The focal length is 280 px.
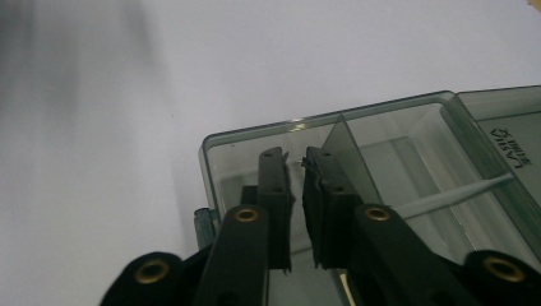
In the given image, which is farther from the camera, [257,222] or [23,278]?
[23,278]

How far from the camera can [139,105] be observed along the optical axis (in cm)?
16.9

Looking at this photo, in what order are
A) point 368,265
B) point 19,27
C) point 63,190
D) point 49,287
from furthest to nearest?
point 19,27 > point 63,190 > point 49,287 > point 368,265

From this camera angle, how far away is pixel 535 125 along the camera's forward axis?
176 mm

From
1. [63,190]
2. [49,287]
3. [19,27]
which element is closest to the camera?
[49,287]

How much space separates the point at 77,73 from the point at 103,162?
0.070 metres

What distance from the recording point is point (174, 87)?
177mm

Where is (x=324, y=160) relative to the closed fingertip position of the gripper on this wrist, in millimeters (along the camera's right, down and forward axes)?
(8, -6, -25)

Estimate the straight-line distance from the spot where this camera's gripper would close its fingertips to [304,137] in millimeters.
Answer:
25

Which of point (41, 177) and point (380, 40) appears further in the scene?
point (380, 40)

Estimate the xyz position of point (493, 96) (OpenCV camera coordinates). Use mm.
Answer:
(134, -35, 165)

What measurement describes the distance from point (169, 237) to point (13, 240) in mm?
71

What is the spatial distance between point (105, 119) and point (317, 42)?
0.154m

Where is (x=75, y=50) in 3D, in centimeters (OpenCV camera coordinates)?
(-12.9, -6.9, 18.4)

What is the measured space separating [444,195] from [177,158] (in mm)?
132

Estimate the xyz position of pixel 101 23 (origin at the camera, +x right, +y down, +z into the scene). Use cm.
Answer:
(-12.0, -9.4, 19.7)

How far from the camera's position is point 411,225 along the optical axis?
0.489 ft

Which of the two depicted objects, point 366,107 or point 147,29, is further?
point 147,29

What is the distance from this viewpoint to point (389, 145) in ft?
0.557

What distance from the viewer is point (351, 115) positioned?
130 millimetres

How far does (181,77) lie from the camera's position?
0.597 feet

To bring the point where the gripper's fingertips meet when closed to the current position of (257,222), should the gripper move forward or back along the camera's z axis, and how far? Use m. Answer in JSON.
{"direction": "back", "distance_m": 0.047}

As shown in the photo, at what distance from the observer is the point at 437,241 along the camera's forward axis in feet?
0.479

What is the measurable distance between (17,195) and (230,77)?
13.3 centimetres

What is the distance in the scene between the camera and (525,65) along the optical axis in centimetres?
21.7

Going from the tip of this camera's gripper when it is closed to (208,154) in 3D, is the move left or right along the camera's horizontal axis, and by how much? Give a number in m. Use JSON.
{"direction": "left", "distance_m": 0.033}
